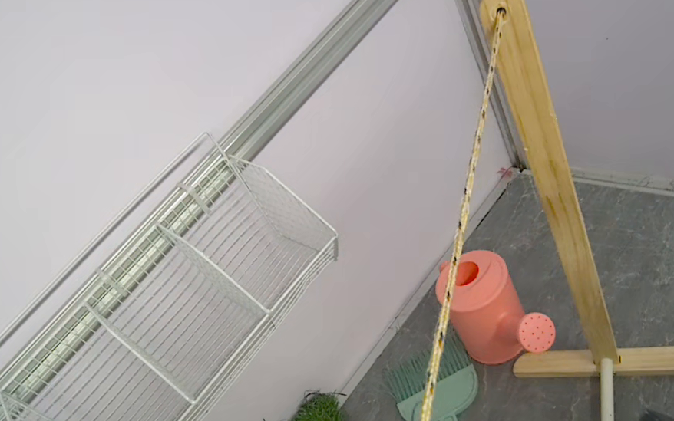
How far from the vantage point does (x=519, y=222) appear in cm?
85.0

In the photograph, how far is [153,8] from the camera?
0.56 m

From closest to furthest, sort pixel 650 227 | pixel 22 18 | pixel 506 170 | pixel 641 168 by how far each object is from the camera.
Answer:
pixel 22 18 < pixel 650 227 < pixel 641 168 < pixel 506 170

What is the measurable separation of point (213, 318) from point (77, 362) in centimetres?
15.9

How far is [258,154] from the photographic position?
25.84 inches

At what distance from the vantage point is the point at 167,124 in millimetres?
582

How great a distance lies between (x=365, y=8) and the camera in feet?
2.29

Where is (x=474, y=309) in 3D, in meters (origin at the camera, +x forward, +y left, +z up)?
(0.620, -0.168, -0.115)

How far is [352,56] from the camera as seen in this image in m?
0.71

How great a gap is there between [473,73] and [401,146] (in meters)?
0.17

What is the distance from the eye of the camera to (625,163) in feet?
2.59

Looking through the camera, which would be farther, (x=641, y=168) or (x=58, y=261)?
(x=641, y=168)

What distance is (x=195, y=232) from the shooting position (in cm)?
61.9

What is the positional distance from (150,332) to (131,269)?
79 millimetres

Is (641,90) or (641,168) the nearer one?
(641,90)

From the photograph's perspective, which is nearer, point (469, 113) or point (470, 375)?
point (470, 375)

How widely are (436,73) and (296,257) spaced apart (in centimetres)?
33.6

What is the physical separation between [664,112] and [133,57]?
65.4cm

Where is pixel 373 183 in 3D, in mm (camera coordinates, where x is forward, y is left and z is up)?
(768, -54, 32)

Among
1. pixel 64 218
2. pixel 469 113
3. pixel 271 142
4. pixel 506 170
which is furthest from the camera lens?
pixel 506 170

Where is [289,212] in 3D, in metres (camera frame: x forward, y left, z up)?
(0.637, 0.056, -0.006)

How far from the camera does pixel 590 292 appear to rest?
511mm

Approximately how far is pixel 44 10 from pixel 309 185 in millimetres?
333
